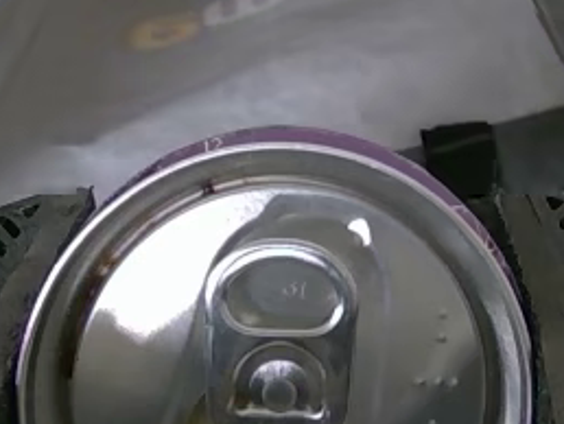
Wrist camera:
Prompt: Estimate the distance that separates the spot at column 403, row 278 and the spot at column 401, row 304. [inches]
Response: 0.1 inches.

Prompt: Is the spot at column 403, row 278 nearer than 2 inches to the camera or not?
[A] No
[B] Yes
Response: [A] No

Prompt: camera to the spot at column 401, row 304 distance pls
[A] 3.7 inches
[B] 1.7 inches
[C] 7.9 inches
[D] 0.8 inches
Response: [A] 3.7 inches

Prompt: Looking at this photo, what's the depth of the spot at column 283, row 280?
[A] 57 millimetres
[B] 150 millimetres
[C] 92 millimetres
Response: [C] 92 millimetres

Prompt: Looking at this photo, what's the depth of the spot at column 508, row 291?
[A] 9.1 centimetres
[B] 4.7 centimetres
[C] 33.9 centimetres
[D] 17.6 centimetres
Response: [A] 9.1 centimetres

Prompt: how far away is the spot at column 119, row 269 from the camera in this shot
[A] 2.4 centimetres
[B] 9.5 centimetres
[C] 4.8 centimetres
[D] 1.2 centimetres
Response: [B] 9.5 centimetres

